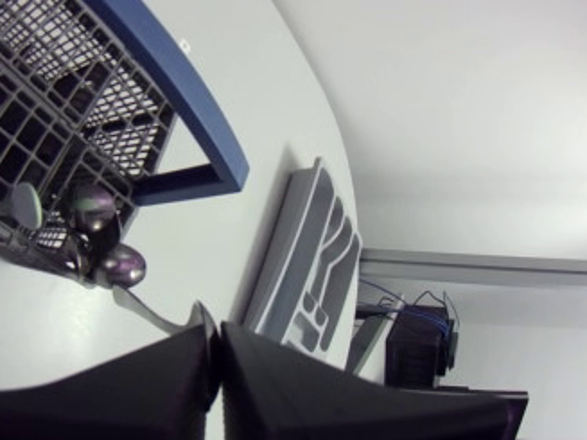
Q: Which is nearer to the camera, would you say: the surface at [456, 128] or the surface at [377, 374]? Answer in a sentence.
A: The surface at [456, 128] sits closer.
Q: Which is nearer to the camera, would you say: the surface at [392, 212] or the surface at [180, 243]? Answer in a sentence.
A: The surface at [180, 243] sits closer.
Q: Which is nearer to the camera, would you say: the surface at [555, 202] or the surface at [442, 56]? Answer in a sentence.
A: The surface at [442, 56] sits closer.
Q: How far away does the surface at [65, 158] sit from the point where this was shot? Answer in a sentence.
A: That's 20.8 cm.
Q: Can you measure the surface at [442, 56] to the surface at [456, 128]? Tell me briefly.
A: Straight line: 20.1 cm.
